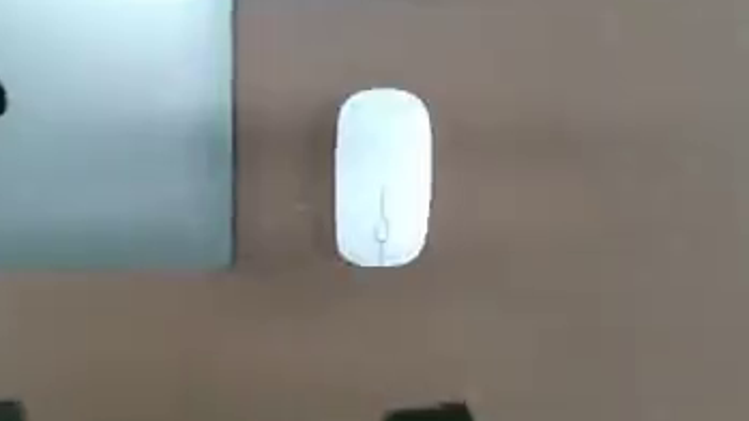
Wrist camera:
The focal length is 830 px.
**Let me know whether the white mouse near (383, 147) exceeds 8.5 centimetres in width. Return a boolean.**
False

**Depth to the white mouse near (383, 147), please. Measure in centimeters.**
50.8

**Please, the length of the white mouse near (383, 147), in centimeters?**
11.1

